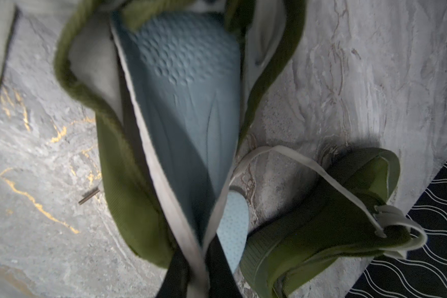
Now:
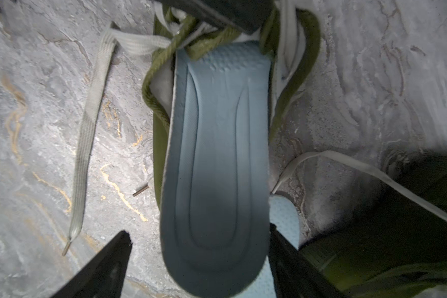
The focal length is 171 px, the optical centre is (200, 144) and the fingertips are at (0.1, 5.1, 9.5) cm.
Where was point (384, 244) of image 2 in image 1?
[315, 229]
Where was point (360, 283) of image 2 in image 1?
[297, 265]
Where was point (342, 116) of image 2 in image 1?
[293, 111]
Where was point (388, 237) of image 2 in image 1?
[318, 223]
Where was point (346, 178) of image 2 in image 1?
[290, 170]
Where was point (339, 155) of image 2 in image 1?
[287, 150]
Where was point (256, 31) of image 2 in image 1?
out of view
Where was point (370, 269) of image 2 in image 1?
[304, 253]
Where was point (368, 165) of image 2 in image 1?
[309, 159]
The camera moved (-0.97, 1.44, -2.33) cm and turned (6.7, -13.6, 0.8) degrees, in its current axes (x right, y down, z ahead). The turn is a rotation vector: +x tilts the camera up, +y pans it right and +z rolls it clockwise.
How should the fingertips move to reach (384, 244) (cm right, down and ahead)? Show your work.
Match in image 1: (315, 229)
Lens distortion: small
With the camera's turn undone = (315, 229) rotated by (-6.7, 13.6, -0.8) degrees = (403, 278)
Parallax in y = 278 − 244 = 34 px
Pixels from centre = 278 − 144 = 134 px
Depth = (focal length × move down − pixels from centre × move ahead) / parallax = (171 × 1.44 − 134 × (-2.33)) / 34 = (246.24 − (-312.22)) / 34 = 558.46 / 34 = 16.4 cm
Right of the camera ≈ 17.7 cm
Down from the camera ≈ 9.0 cm
Offset = (right, down, depth) − fingertips = (17.7, 9.0, 16.4) − (0.1, 5.1, 9.5) = (17.6, 3.9, 6.9) cm
If I closed now, would that point be between the fingertips? no
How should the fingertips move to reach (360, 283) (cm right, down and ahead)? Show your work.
Match in image 1: (297, 265)
Lens distortion: small
With the camera's turn undone = (297, 265) rotated by (-6.7, 13.6, -0.8) degrees = (379, 327)
Parallax in y = 327 − 283 = 44 px
Pixels from centre = 327 − 144 = 183 px
Depth = (focal length × move down − pixels from centre × move ahead) / parallax = (171 × 1.44 − 183 × (-2.33)) / 44 = (246.24 − (-426.39)) / 44 = 672.63 / 44 = 15.3 cm
Right of the camera ≈ 14.4 cm
Down from the camera ≈ 11.6 cm
Offset = (right, down, depth) − fingertips = (14.4, 11.6, 15.3) − (0.1, 5.1, 9.5) = (14.3, 6.5, 5.8) cm
If I closed now, would that point be between the fingertips? no
